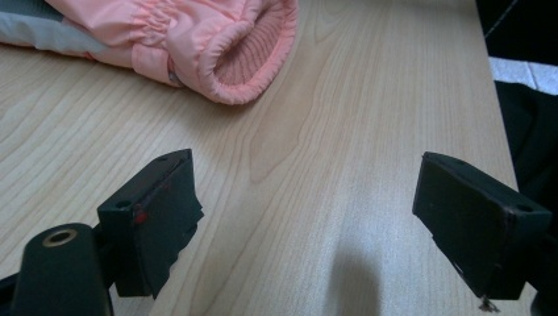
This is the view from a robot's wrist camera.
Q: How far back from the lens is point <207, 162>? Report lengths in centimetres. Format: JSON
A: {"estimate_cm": 13.6}
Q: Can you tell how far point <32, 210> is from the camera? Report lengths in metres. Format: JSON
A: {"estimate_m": 0.115}
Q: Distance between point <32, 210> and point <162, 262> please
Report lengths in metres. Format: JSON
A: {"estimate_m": 0.082}
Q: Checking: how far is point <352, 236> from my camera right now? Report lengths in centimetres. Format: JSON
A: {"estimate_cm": 12.1}
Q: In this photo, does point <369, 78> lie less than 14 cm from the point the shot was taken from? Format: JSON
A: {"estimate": false}
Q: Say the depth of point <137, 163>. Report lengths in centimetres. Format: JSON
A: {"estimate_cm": 13.2}
